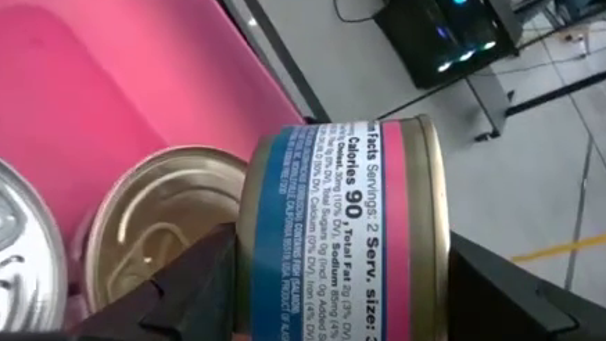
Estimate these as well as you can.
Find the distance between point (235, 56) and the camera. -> Approximately 15.8 cm.
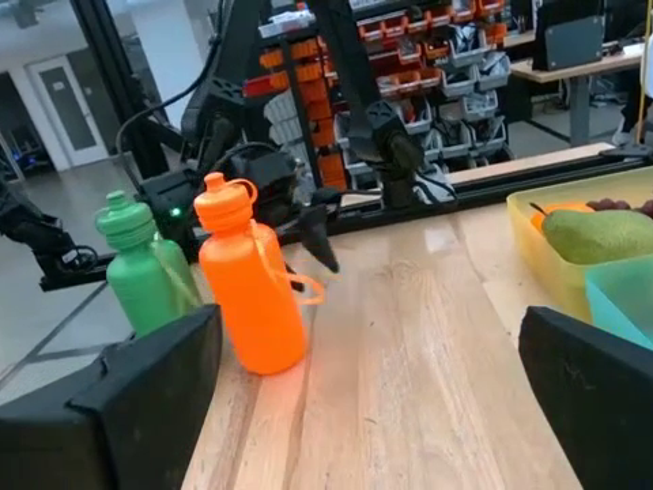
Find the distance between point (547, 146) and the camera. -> Approximately 297.3 cm.
